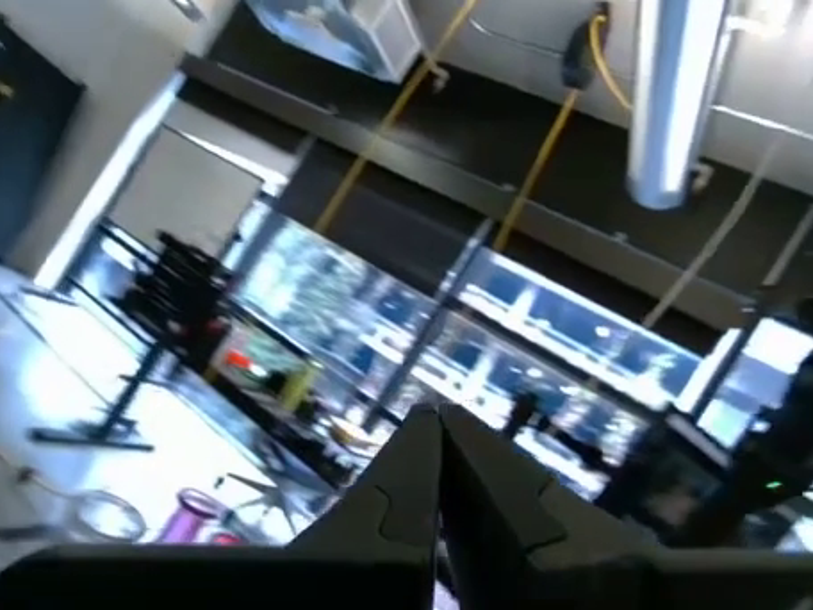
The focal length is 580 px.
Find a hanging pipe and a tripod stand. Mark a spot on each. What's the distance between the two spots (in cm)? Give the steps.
Hanging pipe: pixel (673, 100), depth ≈ 169.7 cm
Tripod stand: pixel (141, 386), depth ≈ 324.2 cm
Difference across the image ≈ 242.8 cm
Depth difference = 324.2 - 169.7 = 154.5 cm
Distance = √(difference across the image² + depth difference²) = √(242.8² + 154.5²) = 287.8 cm
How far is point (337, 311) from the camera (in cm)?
400.0
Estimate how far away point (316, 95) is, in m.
4.24
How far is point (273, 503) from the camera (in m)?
3.48
